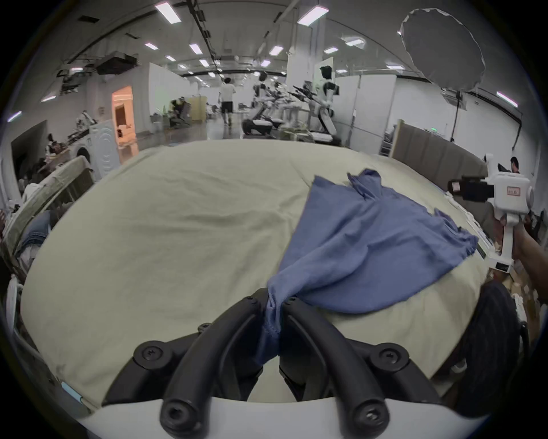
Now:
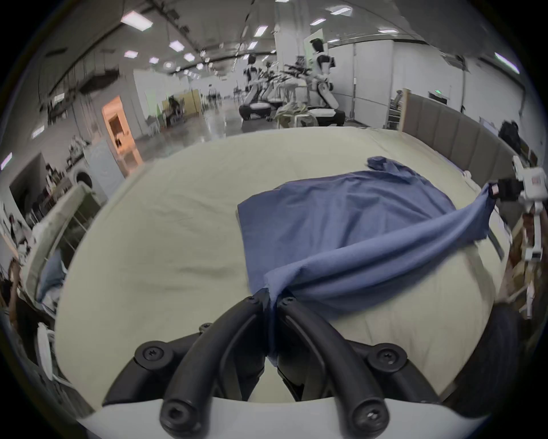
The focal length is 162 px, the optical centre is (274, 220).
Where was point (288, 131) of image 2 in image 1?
[288, 142]
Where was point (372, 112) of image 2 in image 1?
[366, 142]
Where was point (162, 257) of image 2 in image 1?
[169, 207]
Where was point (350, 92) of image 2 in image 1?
[349, 122]
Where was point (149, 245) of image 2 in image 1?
[156, 199]
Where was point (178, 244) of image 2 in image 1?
[187, 199]
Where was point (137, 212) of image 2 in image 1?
[144, 178]
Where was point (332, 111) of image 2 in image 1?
[330, 137]
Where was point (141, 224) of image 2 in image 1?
[148, 185]
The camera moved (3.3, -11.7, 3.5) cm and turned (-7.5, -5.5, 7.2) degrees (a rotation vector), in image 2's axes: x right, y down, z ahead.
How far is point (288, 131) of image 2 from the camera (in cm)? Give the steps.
Match in image 1: (288, 142)
Lens distortion: too large to triangulate
Depth ≈ 80.6 cm
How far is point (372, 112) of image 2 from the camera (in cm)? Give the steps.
Match in image 1: (366, 142)
Lens distortion: too large to triangulate
Depth ≈ 218.3 cm
